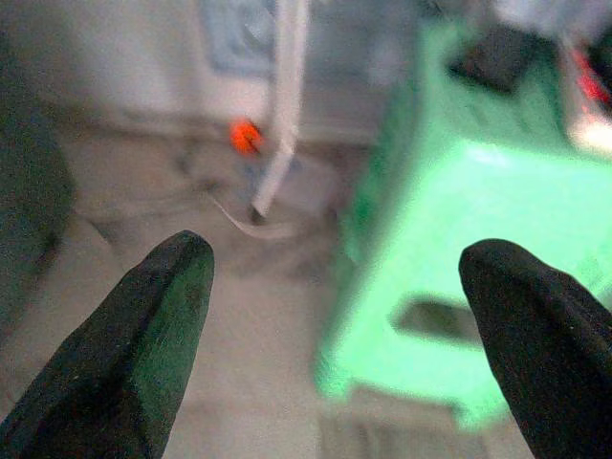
[request] What's the z-distance of pixel 273,105 from the camera? A rough figure will do. Tell me briefly.
[reply] 98 cm or so.
[request] Looking from the camera, how much further away is pixel 266,320 than pixel 361,292? A rough figure will do. Tell me briefly.
[reply] 32 cm.
[request] please estimate depth for pixel 535,57
A rough figure will do. Tell me briefly.
[reply] Roughly 38 cm from the viewpoint.
[request] What's the camera depth reading for pixel 309,226? A rough figure will do. Answer in a sentence.
[reply] Pixel 309,226 sits about 91 cm away.
[request] Tell me the distance from the viewpoint to pixel 272,32. A rough figure will do. Tell me briefly.
[reply] 78 cm.
[request] What's the z-distance of pixel 401,360 from the camera? A rough figure will do. Tell me briefly.
[reply] Somewhere near 53 cm.
